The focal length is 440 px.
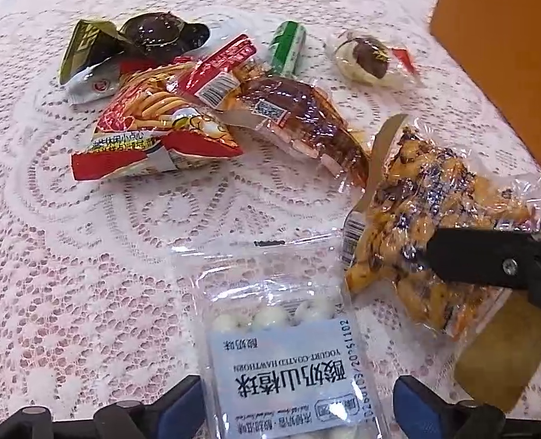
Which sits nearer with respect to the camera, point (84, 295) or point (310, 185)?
point (84, 295)

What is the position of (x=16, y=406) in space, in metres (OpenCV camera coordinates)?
(-0.109, 0.074, 0.147)

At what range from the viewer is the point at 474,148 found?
261mm

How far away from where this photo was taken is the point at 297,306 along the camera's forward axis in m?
0.18

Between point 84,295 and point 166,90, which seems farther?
point 166,90

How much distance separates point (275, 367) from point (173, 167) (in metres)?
0.11

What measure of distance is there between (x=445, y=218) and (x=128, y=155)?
14.0 cm

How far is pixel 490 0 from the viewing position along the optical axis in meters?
0.26

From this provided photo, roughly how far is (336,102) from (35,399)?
0.782ft

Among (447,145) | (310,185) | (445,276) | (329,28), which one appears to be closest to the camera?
(445,276)

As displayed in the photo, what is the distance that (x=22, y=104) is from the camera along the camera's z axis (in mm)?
260

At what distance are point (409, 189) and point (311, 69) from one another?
155 millimetres

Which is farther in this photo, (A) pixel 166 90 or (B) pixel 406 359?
(A) pixel 166 90

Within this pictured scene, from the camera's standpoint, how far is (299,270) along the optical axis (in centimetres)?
19.6

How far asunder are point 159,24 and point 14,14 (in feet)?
0.78

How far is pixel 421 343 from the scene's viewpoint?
0.586 ft

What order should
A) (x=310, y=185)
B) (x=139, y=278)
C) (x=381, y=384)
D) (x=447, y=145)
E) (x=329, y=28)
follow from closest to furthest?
(x=381, y=384) → (x=139, y=278) → (x=310, y=185) → (x=447, y=145) → (x=329, y=28)

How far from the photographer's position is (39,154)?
232 mm

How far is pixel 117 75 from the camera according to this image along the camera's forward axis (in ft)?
0.77

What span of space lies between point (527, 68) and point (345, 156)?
0.522 feet

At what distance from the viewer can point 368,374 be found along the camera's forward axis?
0.509 feet

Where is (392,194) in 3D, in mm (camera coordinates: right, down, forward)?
(50, -11, 177)

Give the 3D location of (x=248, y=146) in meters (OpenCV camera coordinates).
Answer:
(-0.012, -0.041, 0.241)
